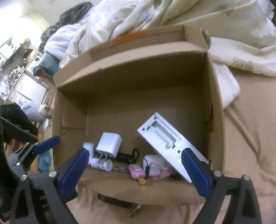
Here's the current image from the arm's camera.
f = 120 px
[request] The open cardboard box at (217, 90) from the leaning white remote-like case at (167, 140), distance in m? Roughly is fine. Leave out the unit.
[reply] 0.10
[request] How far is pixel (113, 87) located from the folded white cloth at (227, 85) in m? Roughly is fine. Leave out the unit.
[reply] 0.24
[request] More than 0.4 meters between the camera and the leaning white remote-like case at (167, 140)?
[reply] no
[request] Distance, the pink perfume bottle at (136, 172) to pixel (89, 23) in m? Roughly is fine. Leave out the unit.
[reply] 0.48
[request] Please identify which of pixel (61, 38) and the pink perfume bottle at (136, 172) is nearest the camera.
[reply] pink perfume bottle at (136, 172)
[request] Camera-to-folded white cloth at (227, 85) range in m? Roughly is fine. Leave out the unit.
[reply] 0.19
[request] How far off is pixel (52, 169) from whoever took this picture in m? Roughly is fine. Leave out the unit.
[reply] 0.99
